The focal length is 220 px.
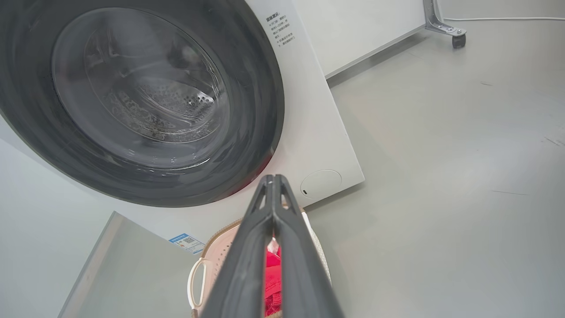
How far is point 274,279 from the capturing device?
445mm

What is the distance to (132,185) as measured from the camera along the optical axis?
47.8 cm

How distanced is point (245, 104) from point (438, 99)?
2.152 ft

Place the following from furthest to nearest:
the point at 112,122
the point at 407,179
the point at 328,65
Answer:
1. the point at 328,65
2. the point at 407,179
3. the point at 112,122

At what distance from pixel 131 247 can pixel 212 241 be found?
0.73 meters

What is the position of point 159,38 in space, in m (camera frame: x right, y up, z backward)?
(-0.204, 0.228, -0.349)

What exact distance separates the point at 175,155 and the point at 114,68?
189mm

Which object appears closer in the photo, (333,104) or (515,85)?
(333,104)

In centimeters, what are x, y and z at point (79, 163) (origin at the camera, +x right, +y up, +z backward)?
(-41.8, 2.7, -43.1)

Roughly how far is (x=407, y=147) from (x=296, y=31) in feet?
1.52

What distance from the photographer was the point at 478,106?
0.59 meters

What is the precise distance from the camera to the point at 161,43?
356mm

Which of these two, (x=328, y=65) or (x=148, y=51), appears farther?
(x=328, y=65)

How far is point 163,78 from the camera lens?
1.326ft

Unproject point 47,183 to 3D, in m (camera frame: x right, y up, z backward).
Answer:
(-1.010, -0.028, -0.885)

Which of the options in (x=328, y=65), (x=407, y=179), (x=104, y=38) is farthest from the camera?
(x=328, y=65)

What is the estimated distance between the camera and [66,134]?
401 millimetres

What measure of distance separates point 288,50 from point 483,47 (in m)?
0.85

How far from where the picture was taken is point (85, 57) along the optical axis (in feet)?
1.15

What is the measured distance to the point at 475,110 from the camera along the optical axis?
0.59 meters

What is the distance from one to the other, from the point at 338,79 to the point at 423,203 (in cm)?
82.8

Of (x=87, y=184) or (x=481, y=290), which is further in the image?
(x=87, y=184)

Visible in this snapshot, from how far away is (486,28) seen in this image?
812 millimetres
